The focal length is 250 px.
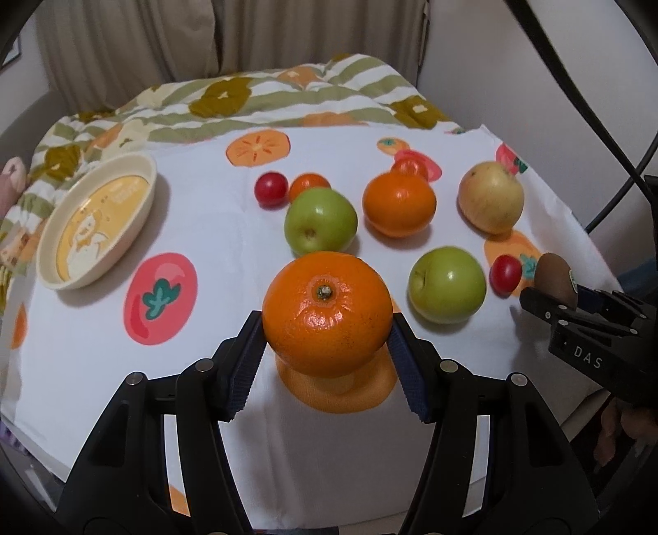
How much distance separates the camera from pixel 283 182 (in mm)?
218

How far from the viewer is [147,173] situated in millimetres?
228

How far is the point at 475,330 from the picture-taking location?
167 mm

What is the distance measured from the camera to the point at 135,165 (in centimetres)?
23.7

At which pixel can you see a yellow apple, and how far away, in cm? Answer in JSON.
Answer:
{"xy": [491, 198], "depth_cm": 18.9}

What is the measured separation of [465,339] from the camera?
0.163 meters

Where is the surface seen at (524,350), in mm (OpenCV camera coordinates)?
(167, 83, 153)

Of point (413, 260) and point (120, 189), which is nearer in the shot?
point (413, 260)

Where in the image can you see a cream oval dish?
[53, 263]

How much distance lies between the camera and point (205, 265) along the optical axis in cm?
19.1

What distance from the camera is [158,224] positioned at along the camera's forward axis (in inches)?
8.42

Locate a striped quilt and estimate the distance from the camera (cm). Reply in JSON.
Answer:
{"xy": [246, 103], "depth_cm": 68.5}

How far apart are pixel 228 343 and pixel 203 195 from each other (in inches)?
7.84

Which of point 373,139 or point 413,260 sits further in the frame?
point 373,139

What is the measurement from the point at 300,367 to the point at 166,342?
0.408ft

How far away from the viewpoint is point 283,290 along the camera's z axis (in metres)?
0.101

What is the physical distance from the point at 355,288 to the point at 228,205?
6.97 inches

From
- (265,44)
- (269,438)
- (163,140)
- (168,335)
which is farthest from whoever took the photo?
(265,44)

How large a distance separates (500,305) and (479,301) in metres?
0.065

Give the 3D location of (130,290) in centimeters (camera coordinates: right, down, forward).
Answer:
(-17.3, 3.4, 17.2)

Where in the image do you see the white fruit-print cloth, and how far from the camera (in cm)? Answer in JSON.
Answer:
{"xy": [205, 230], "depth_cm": 21.0}
